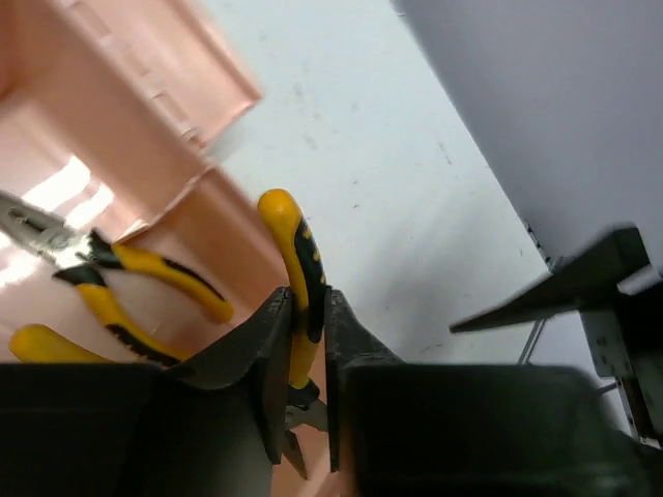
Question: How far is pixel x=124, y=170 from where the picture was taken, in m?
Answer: 0.231 metres

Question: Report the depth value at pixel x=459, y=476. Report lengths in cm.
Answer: 2.9 centimetres

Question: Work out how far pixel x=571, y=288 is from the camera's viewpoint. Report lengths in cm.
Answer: 19.7 centimetres

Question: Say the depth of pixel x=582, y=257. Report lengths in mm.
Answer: 191 millimetres

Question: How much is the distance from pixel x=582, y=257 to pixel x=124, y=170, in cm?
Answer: 24.5 centimetres

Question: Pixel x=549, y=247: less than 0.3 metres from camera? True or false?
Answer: False

